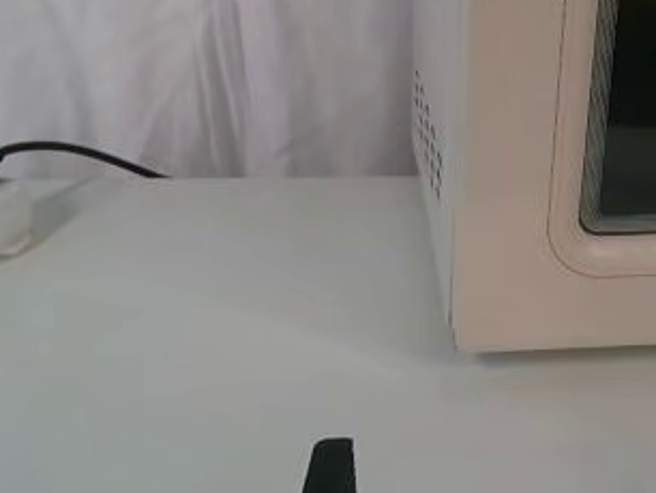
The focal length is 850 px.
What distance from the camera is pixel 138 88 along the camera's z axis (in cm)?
68.8

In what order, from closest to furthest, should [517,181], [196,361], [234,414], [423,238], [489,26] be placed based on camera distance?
[489,26] → [517,181] → [234,414] → [196,361] → [423,238]

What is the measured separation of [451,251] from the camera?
0.378 m

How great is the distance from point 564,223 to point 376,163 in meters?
0.352

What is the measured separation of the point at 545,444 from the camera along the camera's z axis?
348 millimetres

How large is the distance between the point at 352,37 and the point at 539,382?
361 millimetres

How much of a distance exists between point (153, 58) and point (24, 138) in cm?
12.2

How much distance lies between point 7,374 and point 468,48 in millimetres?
261

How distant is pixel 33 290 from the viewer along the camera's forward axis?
49.9 centimetres

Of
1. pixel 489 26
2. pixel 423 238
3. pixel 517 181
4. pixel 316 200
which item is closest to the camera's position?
pixel 489 26

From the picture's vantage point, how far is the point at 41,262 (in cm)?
52.9

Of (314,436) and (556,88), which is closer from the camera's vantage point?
(556,88)

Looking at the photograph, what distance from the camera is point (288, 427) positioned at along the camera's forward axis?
14.71 inches

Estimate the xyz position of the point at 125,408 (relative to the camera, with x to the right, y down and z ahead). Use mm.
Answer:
(-86, 69, 396)

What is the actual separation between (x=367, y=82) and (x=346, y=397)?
347 mm

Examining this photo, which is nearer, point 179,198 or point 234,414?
point 234,414

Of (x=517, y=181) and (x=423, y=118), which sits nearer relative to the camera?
(x=517, y=181)

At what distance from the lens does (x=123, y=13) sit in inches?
26.12

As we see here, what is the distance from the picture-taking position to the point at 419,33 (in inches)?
23.12

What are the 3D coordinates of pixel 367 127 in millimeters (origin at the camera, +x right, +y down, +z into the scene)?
(33, -97, 690)

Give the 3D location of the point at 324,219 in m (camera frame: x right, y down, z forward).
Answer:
(-0.001, -0.018, 0.571)

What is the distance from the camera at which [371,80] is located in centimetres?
67.3

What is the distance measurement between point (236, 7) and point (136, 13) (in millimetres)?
76
